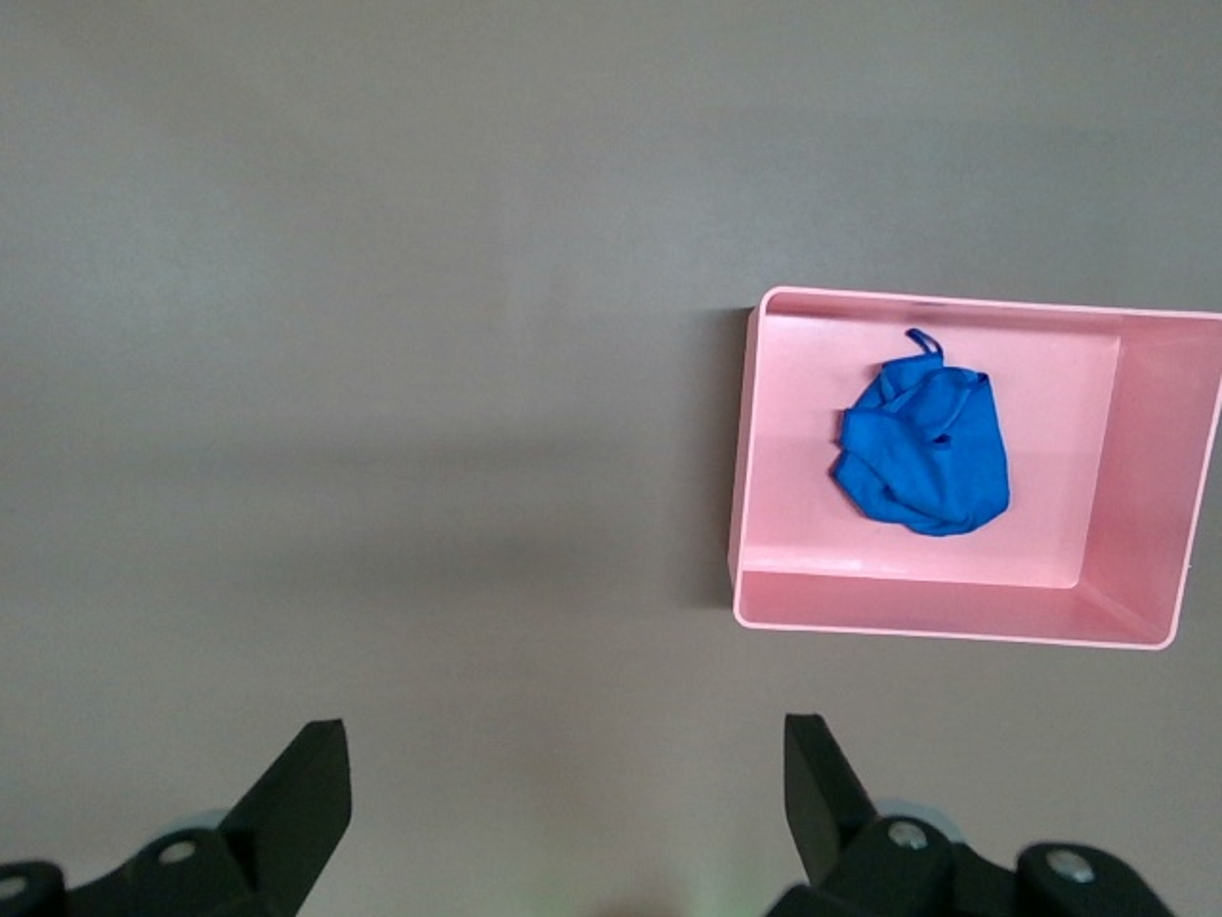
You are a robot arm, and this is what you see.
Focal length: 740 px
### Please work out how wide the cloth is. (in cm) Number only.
14.2

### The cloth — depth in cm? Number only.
56.9

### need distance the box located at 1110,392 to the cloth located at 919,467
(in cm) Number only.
18.3

